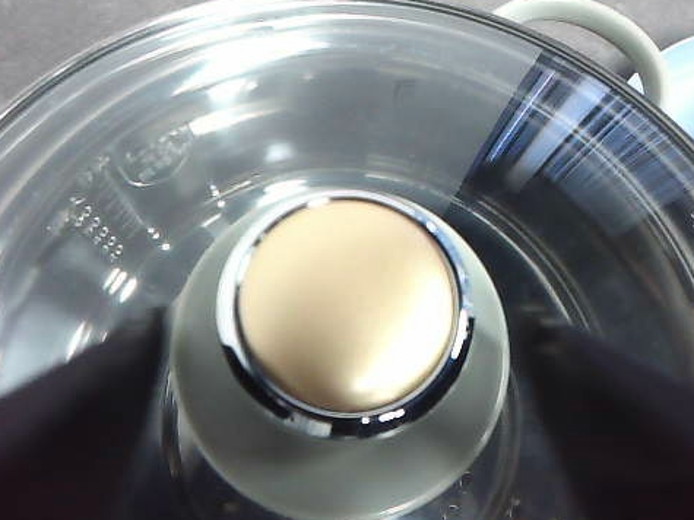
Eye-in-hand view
If I push the lid at (78, 212) from its left side, will it move toward the centre or away from the centre of the photo?
A: away from the centre
B: toward the centre
B: toward the centre
When the lid at (78, 212) is dragged toward the photo's centre, which side of it leads, right or left?
A: left
B: right
B: right
